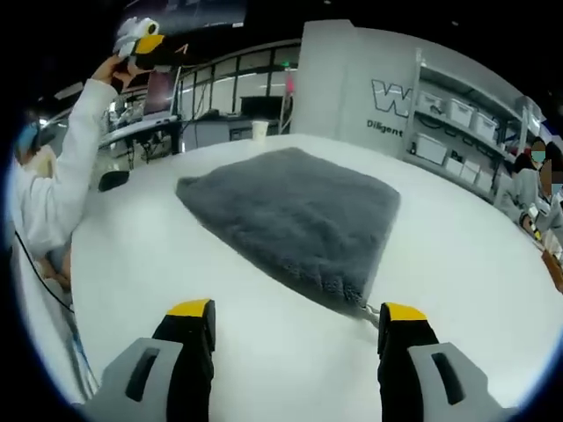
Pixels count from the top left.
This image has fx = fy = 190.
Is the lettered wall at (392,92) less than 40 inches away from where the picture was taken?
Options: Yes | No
No
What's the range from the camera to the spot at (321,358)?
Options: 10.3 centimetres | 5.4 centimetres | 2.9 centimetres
10.3 centimetres
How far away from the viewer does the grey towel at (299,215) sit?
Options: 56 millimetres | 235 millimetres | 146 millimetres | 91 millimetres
235 millimetres
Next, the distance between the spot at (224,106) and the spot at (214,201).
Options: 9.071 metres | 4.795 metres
4.795 metres
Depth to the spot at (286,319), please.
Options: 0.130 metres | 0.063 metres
0.130 metres
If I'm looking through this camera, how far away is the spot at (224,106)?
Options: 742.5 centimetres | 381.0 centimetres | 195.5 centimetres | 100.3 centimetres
381.0 centimetres
